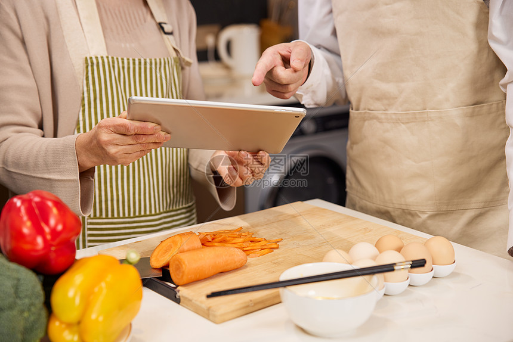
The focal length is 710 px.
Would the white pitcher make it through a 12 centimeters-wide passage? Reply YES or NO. NO
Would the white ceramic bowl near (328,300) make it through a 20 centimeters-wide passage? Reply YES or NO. YES
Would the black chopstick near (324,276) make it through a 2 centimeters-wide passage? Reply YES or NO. YES
